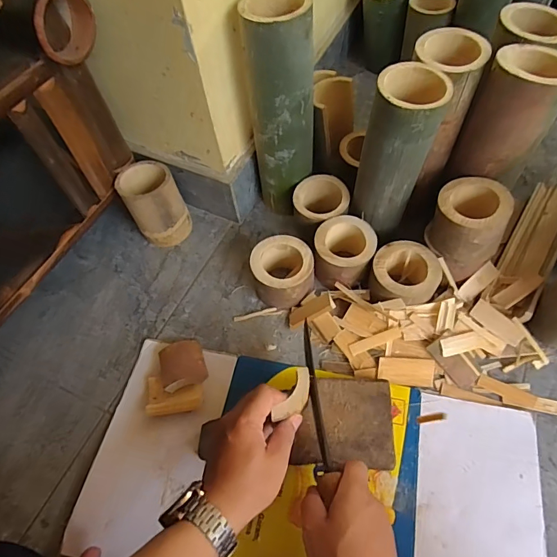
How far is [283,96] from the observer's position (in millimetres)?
557

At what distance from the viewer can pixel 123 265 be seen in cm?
71.9

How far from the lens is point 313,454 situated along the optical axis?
0.51 meters

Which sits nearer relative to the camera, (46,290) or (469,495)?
(469,495)

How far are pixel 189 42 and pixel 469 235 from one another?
0.41 m

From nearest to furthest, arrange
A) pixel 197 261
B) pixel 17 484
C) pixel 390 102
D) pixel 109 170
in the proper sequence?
pixel 390 102 < pixel 17 484 < pixel 109 170 < pixel 197 261

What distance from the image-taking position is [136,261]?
0.72 m

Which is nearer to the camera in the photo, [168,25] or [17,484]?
[168,25]

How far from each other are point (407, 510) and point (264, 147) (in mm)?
528

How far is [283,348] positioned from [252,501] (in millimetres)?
252

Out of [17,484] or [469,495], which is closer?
[469,495]

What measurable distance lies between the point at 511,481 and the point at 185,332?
470 millimetres

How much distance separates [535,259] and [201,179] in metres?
0.55

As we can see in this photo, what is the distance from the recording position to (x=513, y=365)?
57.3 centimetres

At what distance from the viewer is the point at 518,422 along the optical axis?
1.751 ft

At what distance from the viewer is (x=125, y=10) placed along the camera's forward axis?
0.50 metres

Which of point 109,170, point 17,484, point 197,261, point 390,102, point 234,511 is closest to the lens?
point 234,511

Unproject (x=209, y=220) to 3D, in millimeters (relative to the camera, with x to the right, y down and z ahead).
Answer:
(-124, -104, 755)

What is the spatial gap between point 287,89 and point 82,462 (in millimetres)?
558

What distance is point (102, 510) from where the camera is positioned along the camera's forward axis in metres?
0.52

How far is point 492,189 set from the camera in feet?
1.80

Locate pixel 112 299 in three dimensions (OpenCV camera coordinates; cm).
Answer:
(-26.9, 3.3, 68.3)

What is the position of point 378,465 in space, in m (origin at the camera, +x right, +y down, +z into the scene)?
(0.119, 0.220, 0.498)
